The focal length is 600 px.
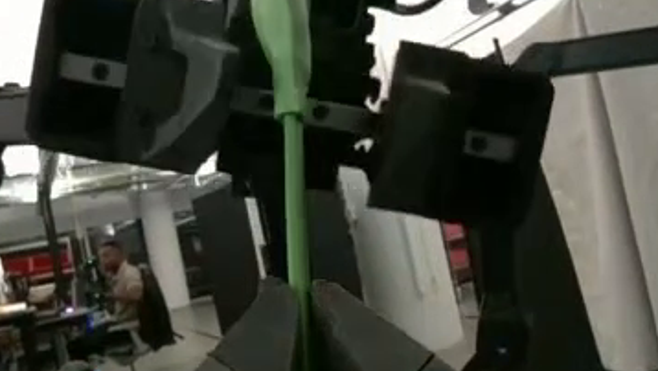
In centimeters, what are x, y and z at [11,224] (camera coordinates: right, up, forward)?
(-214.7, -26.6, 377.6)

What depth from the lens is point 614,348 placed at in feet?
7.629

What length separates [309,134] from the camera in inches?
8.77

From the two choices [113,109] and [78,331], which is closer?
[113,109]

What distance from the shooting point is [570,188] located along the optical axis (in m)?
2.341

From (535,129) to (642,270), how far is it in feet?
7.280

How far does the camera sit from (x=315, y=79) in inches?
8.89

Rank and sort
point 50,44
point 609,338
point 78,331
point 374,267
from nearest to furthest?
point 50,44 < point 609,338 < point 78,331 < point 374,267

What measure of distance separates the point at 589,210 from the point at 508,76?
2.243 meters

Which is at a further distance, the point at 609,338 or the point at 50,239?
the point at 50,239

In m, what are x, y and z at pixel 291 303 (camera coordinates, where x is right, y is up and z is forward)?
(-0.006, -0.019, 0.094)

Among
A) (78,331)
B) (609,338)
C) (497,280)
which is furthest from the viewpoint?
(78,331)

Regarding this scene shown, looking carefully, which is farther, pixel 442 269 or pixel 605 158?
pixel 442 269

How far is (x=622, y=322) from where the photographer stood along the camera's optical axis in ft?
7.466

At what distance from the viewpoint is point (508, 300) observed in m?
0.725

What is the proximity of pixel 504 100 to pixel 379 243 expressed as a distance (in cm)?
407.3

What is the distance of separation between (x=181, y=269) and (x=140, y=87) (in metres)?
4.350

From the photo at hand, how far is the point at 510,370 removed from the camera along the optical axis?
0.713m

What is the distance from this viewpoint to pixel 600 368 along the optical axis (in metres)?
2.470

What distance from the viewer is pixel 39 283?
3782mm

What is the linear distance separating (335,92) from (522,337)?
57.0 cm

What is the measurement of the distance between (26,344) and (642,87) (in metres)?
3.239

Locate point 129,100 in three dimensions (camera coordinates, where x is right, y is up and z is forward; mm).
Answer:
(-66, 28, 191)
